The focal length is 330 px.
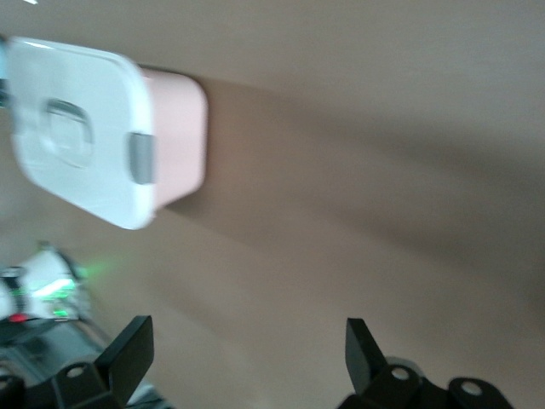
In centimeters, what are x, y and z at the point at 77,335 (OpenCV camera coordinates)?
(-62.1, 40.9, 103.1)

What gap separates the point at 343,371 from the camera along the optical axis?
53.5 centimetres

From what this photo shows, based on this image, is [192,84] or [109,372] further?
[192,84]

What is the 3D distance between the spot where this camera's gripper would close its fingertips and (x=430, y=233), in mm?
319

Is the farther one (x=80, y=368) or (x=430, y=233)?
(x=430, y=233)

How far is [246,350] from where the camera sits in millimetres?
641

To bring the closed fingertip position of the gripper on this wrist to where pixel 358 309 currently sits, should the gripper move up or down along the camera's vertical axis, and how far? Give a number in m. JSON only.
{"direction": "down", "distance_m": 0.095}

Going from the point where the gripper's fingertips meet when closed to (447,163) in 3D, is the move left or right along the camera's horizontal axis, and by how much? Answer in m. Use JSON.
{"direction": "right", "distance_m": 0.209}

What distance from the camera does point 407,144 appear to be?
392 mm

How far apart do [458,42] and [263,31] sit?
9.46 inches

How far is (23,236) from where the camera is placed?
1030 millimetres

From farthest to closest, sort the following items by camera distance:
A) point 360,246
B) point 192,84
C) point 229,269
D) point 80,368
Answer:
point 229,269 > point 192,84 > point 360,246 > point 80,368

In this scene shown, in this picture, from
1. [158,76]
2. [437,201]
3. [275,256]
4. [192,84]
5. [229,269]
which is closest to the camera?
[437,201]

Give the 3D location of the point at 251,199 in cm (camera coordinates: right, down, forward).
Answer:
(-3.7, -1.0, 53.3)

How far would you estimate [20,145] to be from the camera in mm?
545

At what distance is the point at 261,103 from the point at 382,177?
0.20m

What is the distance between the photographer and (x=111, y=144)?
0.42 m

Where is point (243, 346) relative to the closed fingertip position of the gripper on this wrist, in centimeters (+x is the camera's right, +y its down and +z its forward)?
(-4.9, 21.5, 47.9)

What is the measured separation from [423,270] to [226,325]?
39.7 cm

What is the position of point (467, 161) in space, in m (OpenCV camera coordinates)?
(0.216, -0.050, 0.366)

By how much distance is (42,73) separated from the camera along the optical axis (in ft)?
1.48

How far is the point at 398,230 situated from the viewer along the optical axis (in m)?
0.43

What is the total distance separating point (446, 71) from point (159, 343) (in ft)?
2.63

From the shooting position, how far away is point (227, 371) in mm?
690

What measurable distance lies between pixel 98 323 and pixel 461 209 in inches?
38.04

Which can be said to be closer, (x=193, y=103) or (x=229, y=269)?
(x=193, y=103)

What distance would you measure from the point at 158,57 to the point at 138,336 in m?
0.53
